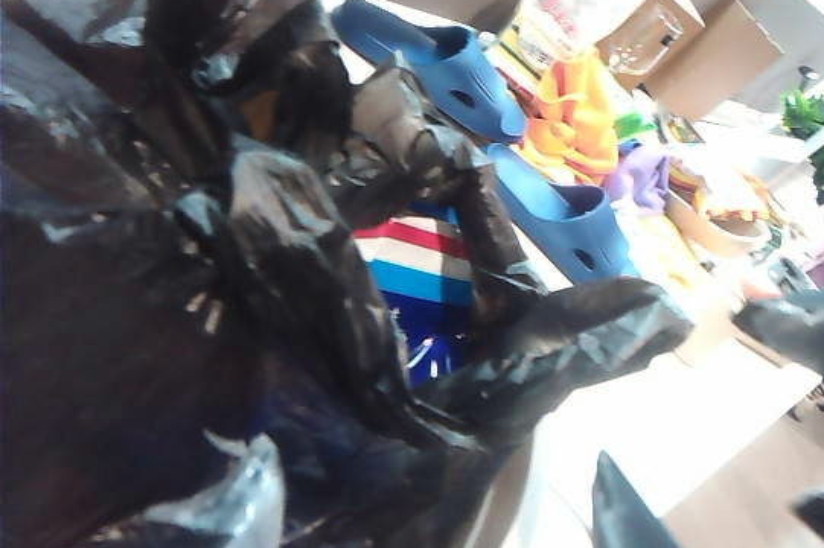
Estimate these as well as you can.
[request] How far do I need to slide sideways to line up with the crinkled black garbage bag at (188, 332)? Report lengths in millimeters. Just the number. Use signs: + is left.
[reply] +48
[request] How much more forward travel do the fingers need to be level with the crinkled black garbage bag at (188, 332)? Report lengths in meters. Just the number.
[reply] 0.03
